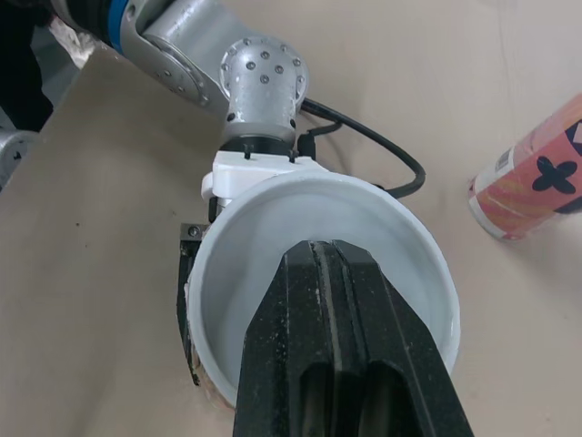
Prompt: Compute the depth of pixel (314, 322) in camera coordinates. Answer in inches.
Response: 2.4in

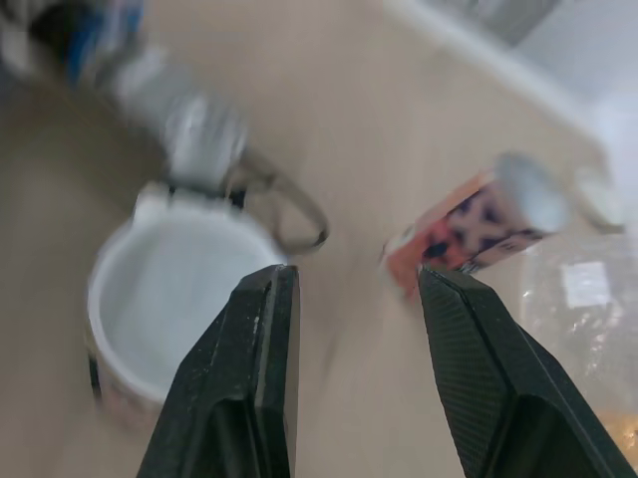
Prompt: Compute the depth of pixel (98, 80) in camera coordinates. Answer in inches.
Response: 10.1in

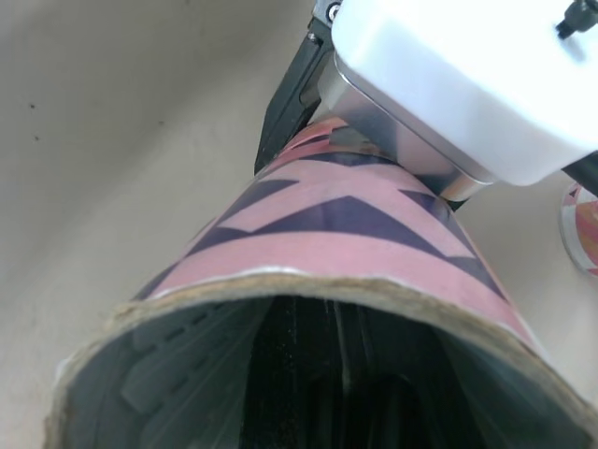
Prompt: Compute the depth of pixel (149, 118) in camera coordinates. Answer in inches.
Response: 6.8in

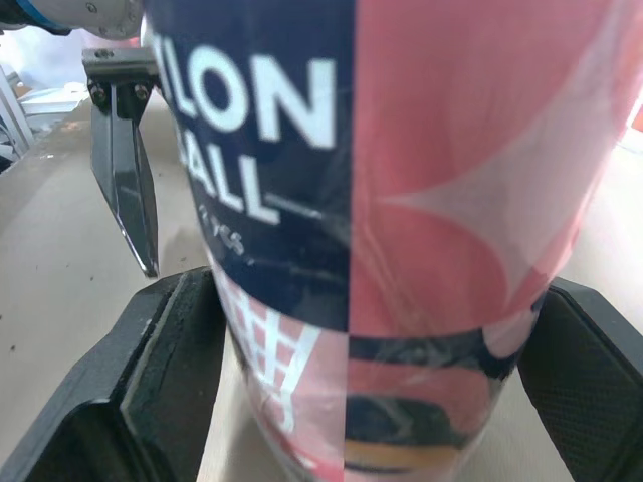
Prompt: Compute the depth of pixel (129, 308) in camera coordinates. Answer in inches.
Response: 2.7in

